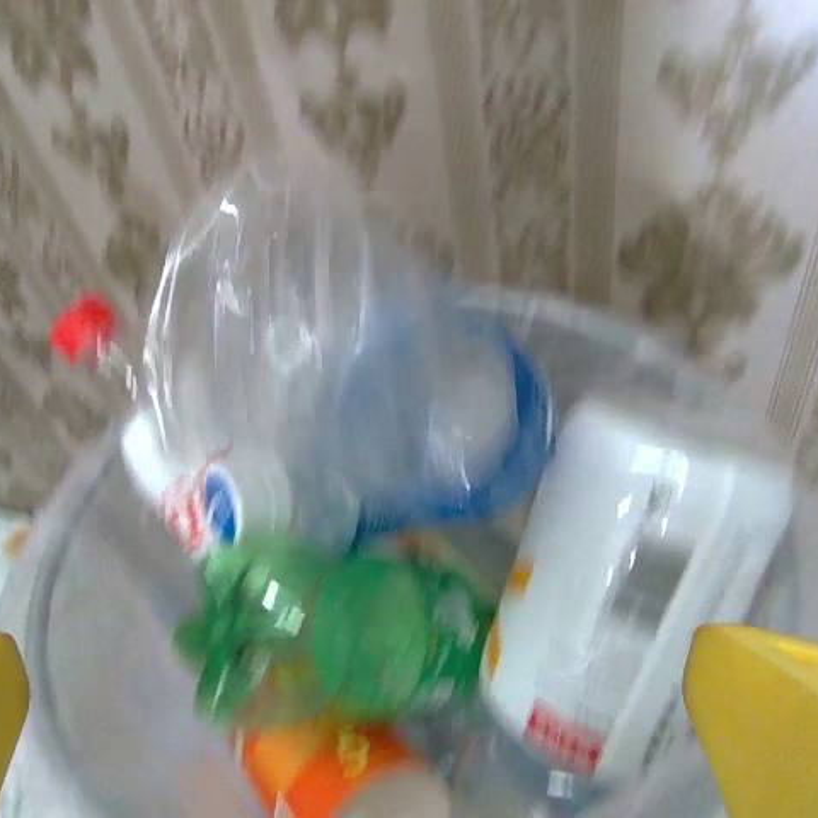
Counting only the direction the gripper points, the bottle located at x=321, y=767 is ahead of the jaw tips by 7.5 centimetres.
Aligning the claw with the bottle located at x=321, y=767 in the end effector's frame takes 0.9 centimetres left and 12.4 centimetres down.
